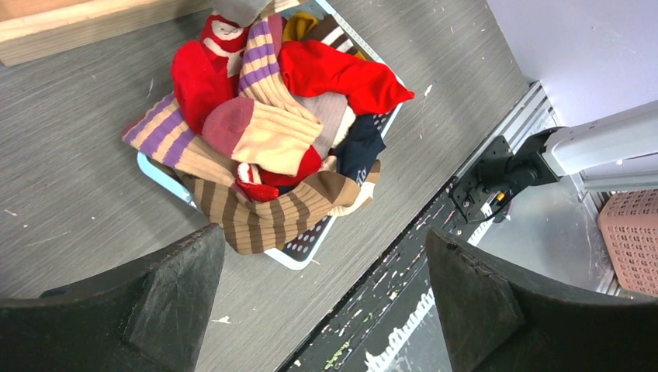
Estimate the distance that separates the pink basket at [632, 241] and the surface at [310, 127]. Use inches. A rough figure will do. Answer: The direct distance between the pink basket at [632, 241] and the surface at [310, 127] works out to 34 in.
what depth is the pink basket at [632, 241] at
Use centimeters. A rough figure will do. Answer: The estimated depth of the pink basket at [632, 241] from the camera is 78 cm.
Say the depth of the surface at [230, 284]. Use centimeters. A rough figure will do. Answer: The surface at [230, 284] appears at a camera distance of 42 cm.
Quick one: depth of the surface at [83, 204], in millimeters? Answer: Seen from the camera, the surface at [83, 204] lies at a depth of 354 mm.
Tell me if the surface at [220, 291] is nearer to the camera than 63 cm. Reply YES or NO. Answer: YES
